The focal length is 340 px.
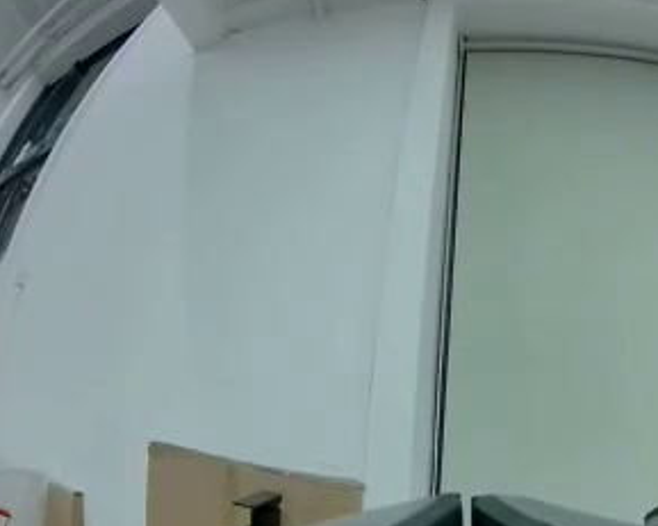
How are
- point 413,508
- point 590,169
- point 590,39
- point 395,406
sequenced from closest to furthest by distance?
point 413,508, point 395,406, point 590,169, point 590,39

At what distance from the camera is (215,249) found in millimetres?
1056

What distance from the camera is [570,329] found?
0.704 m

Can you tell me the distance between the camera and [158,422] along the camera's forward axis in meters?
0.893

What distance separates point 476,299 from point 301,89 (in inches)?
38.06

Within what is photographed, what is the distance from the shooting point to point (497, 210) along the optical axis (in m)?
0.941

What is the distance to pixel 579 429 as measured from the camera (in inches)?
23.23

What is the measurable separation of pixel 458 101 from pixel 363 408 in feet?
3.595

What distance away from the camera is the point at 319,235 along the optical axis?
35.97 inches

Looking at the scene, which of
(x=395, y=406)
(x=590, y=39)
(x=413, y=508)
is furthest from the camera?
(x=590, y=39)

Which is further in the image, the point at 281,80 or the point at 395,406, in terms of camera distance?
the point at 281,80

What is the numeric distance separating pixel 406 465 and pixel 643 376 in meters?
0.641

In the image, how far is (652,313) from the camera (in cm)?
61.7

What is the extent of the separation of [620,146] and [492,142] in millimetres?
447

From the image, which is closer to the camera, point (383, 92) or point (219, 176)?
point (383, 92)

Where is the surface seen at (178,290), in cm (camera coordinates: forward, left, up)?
(105.2, 44.1, -6.9)

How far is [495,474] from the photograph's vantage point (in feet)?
2.088

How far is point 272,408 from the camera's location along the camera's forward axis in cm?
76.1

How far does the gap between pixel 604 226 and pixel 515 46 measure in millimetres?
931

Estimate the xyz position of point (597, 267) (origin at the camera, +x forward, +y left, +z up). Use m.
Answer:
(0.739, -0.711, 0.016)

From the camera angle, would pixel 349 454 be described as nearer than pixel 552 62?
Yes

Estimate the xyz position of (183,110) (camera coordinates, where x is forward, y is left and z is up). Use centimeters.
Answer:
(156.1, 66.0, 66.4)

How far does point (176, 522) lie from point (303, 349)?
544 mm
